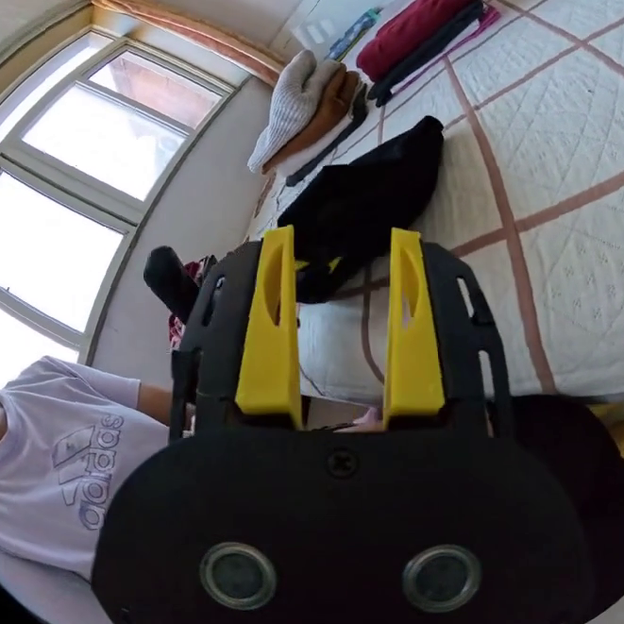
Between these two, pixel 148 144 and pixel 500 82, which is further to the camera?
pixel 148 144

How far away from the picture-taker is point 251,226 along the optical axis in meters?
1.27

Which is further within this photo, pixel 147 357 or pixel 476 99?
pixel 147 357

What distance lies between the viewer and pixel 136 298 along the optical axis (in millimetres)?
1094

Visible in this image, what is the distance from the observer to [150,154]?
4.247 feet

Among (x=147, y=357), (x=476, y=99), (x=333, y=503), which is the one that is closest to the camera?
(x=333, y=503)

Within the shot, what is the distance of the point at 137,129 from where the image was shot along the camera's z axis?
1241 mm

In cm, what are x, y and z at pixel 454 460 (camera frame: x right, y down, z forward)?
(2.9, 3.3, 4.7)

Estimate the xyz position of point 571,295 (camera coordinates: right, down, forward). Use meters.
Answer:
(0.183, -0.003, 0.130)

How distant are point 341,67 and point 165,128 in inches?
55.87

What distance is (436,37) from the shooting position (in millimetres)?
267

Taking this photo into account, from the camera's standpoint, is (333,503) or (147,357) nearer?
(333,503)

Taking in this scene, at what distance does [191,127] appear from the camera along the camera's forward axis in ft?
4.74

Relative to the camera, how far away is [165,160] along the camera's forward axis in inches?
53.02

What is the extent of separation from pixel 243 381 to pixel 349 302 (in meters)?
0.29

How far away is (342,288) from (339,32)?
7.227ft

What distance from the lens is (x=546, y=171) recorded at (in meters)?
0.15

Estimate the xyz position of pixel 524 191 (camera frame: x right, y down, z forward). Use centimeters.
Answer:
(18.5, -10.0, 16.5)

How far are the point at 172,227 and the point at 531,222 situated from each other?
1.43 m

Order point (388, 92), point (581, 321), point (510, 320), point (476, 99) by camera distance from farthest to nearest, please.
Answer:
1. point (388, 92)
2. point (476, 99)
3. point (510, 320)
4. point (581, 321)

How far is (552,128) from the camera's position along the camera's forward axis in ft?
0.45

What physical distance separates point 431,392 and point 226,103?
2100 millimetres

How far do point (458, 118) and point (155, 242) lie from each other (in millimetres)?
1345
